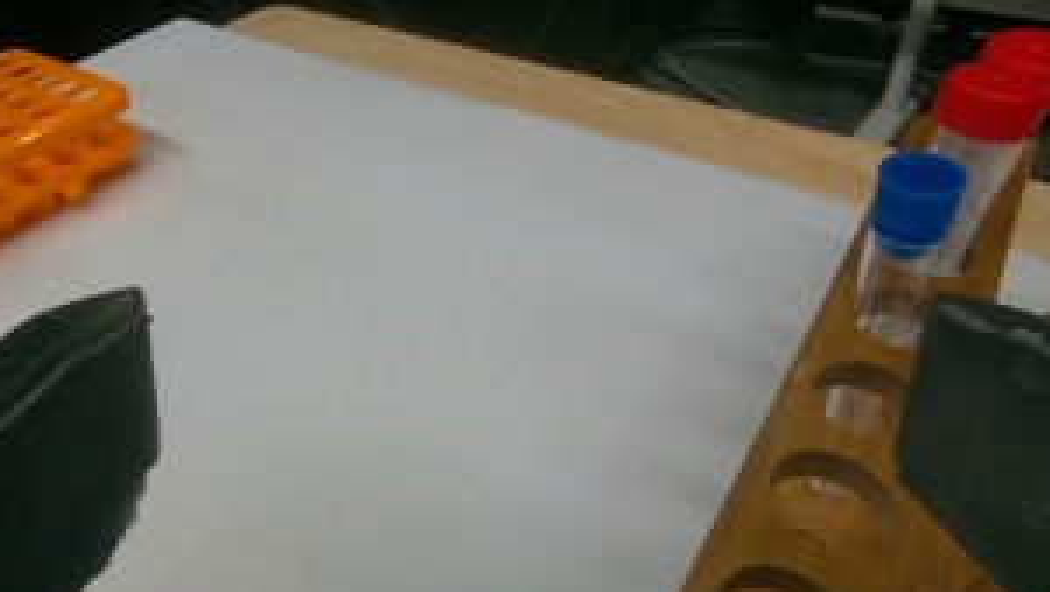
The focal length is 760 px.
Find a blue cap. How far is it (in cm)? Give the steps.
Position in the image: (925, 180)
Edge pixels: (893, 250), (931, 156)
Apparent size = sqrt((931 - 893)**2 + (250 - 156)**2) = 101 px
Physical size ~ 2.1 cm
Distance from the camera = focal length * physical size / apparent size = 760 * 2.1 / 101 = 15.8 cm
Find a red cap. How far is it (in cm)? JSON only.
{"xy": [992, 99], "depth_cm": 16.7}
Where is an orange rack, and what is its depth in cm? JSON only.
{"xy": [19, 134], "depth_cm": 38.3}
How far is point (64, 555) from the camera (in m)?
0.07
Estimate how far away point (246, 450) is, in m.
0.28
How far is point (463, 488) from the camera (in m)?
0.26
